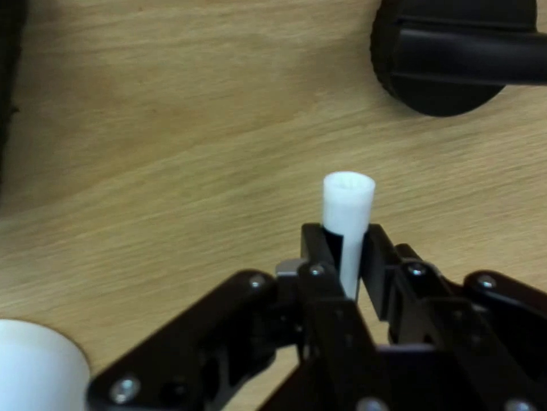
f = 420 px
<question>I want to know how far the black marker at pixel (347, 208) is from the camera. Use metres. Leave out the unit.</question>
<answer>0.155</answer>
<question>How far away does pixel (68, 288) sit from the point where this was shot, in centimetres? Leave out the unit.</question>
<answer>23.0</answer>
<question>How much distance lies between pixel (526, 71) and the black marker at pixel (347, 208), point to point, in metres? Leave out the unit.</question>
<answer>0.079</answer>
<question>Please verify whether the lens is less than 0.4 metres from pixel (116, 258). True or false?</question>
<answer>true</answer>
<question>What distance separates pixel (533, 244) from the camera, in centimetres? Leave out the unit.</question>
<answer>28.1</answer>
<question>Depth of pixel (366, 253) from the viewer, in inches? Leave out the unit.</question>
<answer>6.3</answer>
